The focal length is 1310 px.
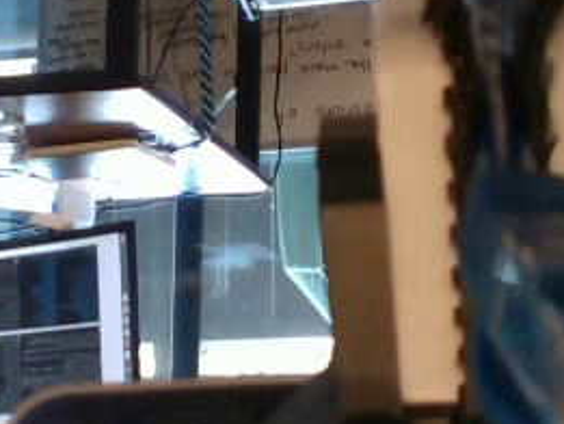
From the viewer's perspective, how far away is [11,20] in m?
2.311

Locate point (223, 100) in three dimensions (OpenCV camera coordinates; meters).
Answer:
(-0.091, -0.174, 2.066)

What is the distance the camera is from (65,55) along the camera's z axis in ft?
7.246

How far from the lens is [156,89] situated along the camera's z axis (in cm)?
159.8

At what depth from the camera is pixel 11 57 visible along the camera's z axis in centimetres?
230.5

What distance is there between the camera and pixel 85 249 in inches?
77.68

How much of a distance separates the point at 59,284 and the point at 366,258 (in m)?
1.912

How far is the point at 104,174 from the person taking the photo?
1.871m

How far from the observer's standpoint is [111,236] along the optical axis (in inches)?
77.36

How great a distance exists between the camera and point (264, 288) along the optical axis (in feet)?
8.201

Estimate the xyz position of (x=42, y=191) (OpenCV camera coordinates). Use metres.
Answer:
(-0.343, -0.029, 1.912)

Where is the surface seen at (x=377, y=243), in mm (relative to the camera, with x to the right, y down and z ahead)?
(7, 2, 96)

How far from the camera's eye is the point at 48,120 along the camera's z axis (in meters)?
1.675
